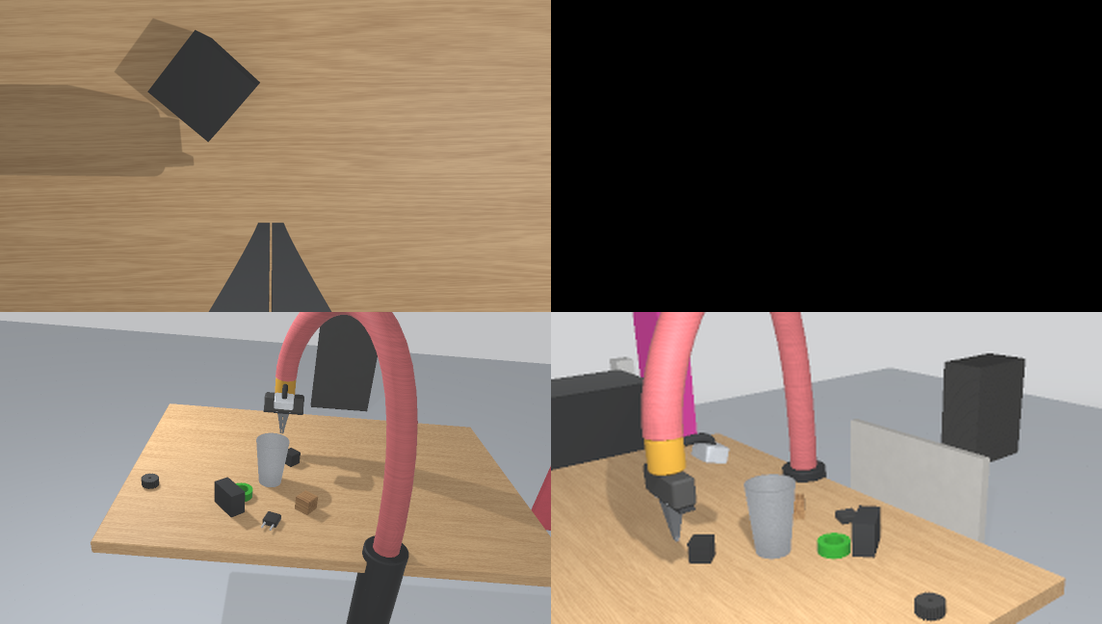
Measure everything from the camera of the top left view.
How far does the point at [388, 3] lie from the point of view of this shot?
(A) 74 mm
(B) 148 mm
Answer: (B)
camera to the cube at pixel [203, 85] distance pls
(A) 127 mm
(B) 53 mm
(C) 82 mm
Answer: (A)
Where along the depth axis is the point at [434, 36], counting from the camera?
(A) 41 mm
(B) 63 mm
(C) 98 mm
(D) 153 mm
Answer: (D)
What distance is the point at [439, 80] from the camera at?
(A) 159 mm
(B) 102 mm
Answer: (A)
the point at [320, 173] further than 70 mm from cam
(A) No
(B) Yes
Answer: (B)
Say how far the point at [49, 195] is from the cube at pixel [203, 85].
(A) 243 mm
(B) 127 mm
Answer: (B)
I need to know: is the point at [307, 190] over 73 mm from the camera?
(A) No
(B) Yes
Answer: (B)
